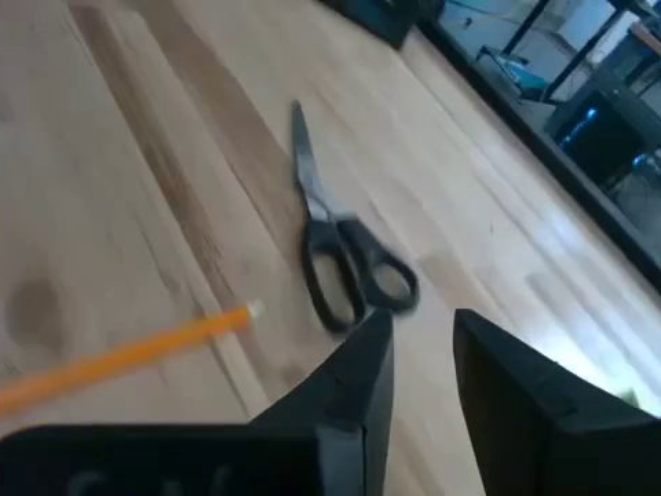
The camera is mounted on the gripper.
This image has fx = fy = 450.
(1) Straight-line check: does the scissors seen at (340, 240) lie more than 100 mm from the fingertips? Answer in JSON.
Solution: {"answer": true}
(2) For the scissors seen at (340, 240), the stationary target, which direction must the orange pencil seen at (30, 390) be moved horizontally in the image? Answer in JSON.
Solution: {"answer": "right"}
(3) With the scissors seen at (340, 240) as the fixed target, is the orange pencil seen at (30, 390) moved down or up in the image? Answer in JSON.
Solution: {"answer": "up"}
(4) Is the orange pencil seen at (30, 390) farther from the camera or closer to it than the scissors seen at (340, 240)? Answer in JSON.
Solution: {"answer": "closer"}
